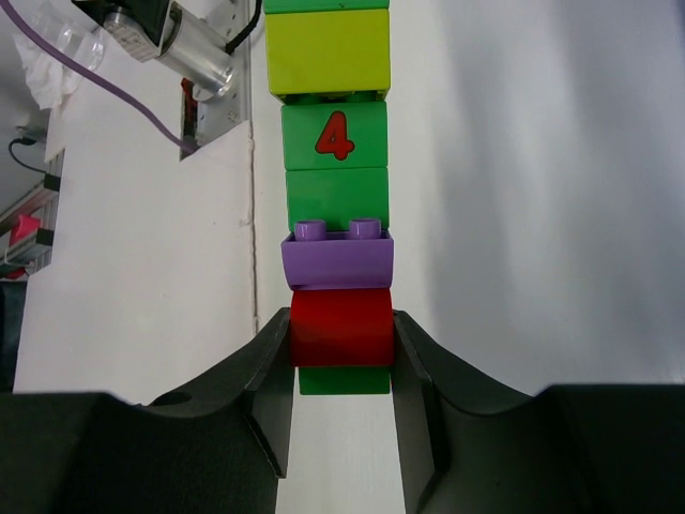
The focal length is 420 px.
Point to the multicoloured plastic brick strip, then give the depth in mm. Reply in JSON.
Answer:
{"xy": [333, 140], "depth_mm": 122}

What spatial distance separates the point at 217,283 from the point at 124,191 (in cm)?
28.6

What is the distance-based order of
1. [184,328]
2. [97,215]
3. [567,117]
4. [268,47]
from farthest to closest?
[97,215], [184,328], [567,117], [268,47]

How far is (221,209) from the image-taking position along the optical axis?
47.0 centimetres

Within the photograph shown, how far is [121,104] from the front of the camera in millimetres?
686

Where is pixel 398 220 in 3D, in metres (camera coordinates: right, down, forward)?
(0.039, -0.034, 0.338)

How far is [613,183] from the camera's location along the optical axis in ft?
0.83

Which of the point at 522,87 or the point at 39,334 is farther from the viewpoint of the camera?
the point at 39,334

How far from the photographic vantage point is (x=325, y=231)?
12.6cm

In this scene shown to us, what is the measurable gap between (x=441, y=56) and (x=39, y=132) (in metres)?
1.26

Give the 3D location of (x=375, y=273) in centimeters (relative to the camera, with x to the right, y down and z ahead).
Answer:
(0.7, 0.3, 12.3)

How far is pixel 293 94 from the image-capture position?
0.367 feet

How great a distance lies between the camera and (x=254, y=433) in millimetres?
78

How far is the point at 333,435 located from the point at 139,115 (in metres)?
0.57

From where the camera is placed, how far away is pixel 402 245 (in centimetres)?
33.1

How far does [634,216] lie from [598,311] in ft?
0.19

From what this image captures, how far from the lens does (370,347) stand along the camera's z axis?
125 millimetres

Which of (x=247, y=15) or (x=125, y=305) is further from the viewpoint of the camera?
(x=125, y=305)
